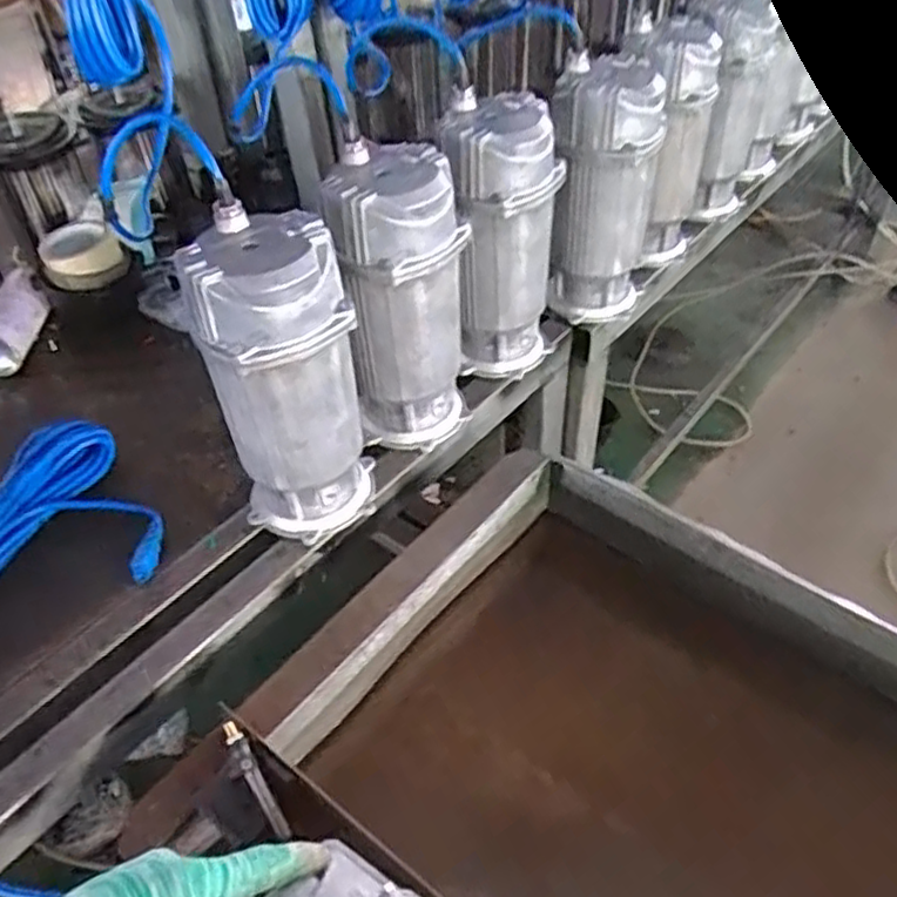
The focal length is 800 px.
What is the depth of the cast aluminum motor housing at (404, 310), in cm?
81.7
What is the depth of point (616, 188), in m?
0.922
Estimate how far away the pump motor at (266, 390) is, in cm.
73.2
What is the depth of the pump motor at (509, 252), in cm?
90.1
